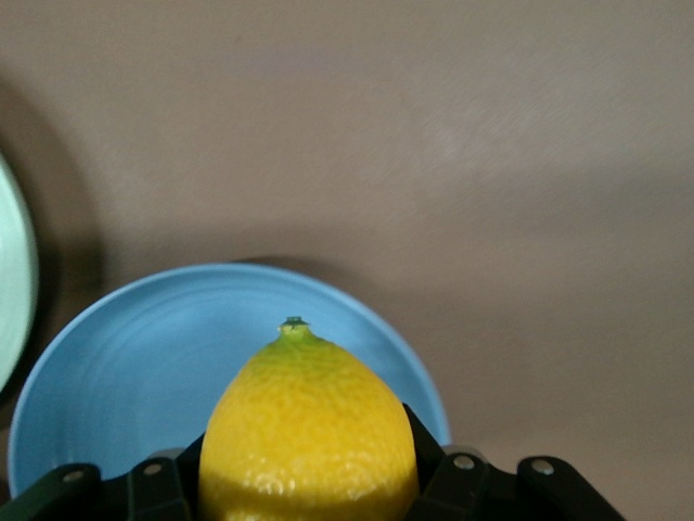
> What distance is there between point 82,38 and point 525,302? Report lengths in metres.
0.235
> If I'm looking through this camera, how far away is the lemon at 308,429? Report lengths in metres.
0.095
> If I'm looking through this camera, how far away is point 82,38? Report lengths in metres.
0.180
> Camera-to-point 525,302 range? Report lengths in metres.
0.207
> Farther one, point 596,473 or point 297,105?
point 596,473
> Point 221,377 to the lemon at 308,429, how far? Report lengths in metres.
0.113
